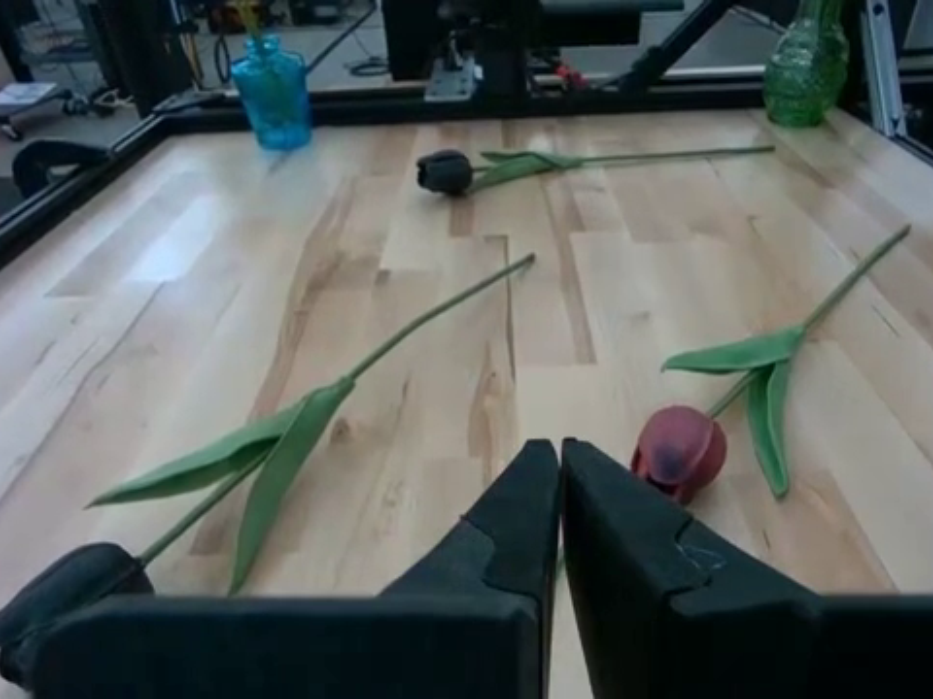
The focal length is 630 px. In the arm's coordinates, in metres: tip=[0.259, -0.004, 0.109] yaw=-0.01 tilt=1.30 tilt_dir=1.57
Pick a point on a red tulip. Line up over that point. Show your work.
Red tulip: at (679, 455)
Going straight down, the gripper lands: below the picture
Offset right in the picture ≈ 0.054 m
Offset up in the picture ≈ 0.096 m
Picture right, in the arm's axes = (cos(yaw), sin(yaw)) = (cos(-0.01), sin(-0.01)) = (1.000, -0.010)
Picture up, in the arm's axes = (-sin(yaw), cos(yaw)) = (0.010, 1.000)
Move = offset right * picture right + offset up * picture up = 0.054 * (1.000, -0.010) + 0.096 * (0.010, 1.000) = (0.055, 0.095) m
Goal = tip + move = (0.259, -0.004) + (0.055, 0.095) = (0.314, 0.091) m
Distance to move = sqrt(0.055^2 + 0.095^2) = 0.110 m
Lined up before moving (within 0.02 m)? 0.110 >= 0.02, so no
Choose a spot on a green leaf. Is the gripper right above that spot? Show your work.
Green leaf: at (760, 350)
Going straight down, the gripper lands: below the picture
Offset right in the picture ≈ 0.117 m
Offset up in the picture ≈ 0.184 m
Picture right, in the arm's axes = (cos(yaw), sin(yaw)) = (cos(-0.01), sin(-0.01)) = (1.000, -0.010)
Picture up, in the arm's axes = (-sin(yaw), cos(yaw)) = (0.010, 1.000)
Move = offset right * picture right + offset up * picture up = 0.117 * (1.000, -0.010) + 0.184 * (0.010, 1.000) = (0.119, 0.183) m
Goal = tip + move = (0.259, -0.004) + (0.119, 0.183) = (0.378, 0.179) m
Distance to move = sqrt(0.119^2 + 0.183^2) = 0.218 m
Lined up (within 0.02 m)? 0.218 >= 0.02, so no
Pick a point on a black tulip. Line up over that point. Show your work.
Black tulip: at (446, 171)
Going straight down, the gripper lands: below the picture
Offset right in the picture ≈ -0.058 m
Offset up in the picture ≈ 0.414 m
Picture right, in the arm's axes = (cos(yaw), sin(yaw)) = (cos(-0.01), sin(-0.01)) = (1.000, -0.010)
Picture up, in the arm's axes = (-sin(yaw), cos(yaw)) = (0.010, 1.000)
Move = offset right * picture right + offset up * picture up = -0.058 * (1.000, -0.010) + 0.414 * (0.010, 1.000) = (-0.054, 0.415) m
Goal = tip + move = (0.259, -0.004) + (-0.054, 0.415) = (0.205, 0.411) m
Distance to move = sqrt((-0.054)^2 + 0.415^2) = 0.418 m
Lined up before moving (within 0.02 m)? 0.418 >= 0.02, so no
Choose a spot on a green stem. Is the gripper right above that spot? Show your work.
Green stem: at (424, 319)
Going straight down, the gripper lands: below the picture
Offset right in the picture ≈ -0.059 m
Offset up in the picture ≈ 0.235 m
Picture right, in the arm's axes = (cos(yaw), sin(yaw)) = (cos(-0.01), sin(-0.01)) = (1.000, -0.010)
Picture up, in the arm's axes = (-sin(yaw), cos(yaw)) = (0.010, 1.000)
Move = offset right * picture right + offset up * picture up = -0.059 * (1.000, -0.010) + 0.235 * (0.010, 1.000) = (-0.057, 0.236) m
Goal = tip + move = (0.259, -0.004) + (-0.057, 0.236) = (0.202, 0.232) m
Distance to move = sqrt((-0.057)^2 + 0.236^2) = 0.243 m
Lined up (within 0.02 m)? 0.243 >= 0.02, so no
